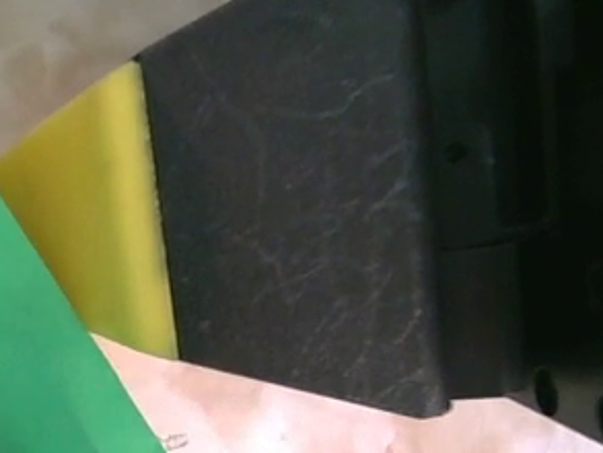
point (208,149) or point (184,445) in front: Point (208,149)
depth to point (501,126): 9.3 centimeters
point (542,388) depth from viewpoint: 9.3 centimeters
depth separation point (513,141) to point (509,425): 14.5 centimeters
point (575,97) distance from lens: 8.8 centimeters
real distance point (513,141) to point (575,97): 0.8 centimeters
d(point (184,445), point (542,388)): 7.4 centimeters
